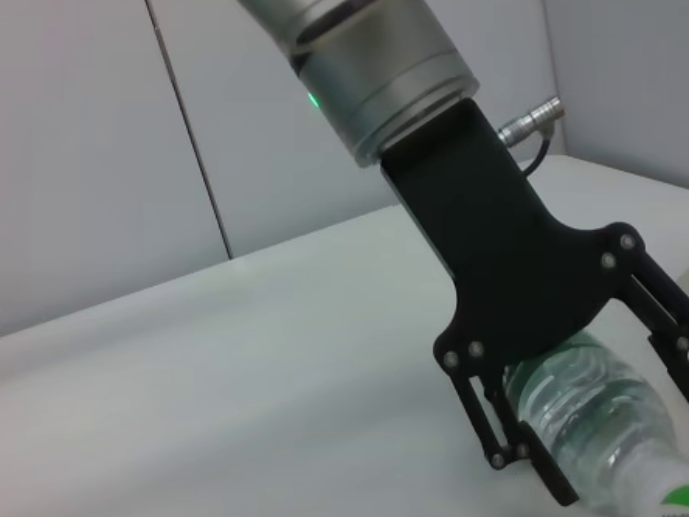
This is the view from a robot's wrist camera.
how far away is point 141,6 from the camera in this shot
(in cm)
Point 141,6 sits about 82.3 centimeters away.
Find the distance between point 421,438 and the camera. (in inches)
20.1 inches from the camera.
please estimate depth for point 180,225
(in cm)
Its depth is about 88.5 centimeters.
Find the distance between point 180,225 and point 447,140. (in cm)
Somewhere around 56.3 centimeters.
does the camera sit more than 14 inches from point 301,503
Yes.
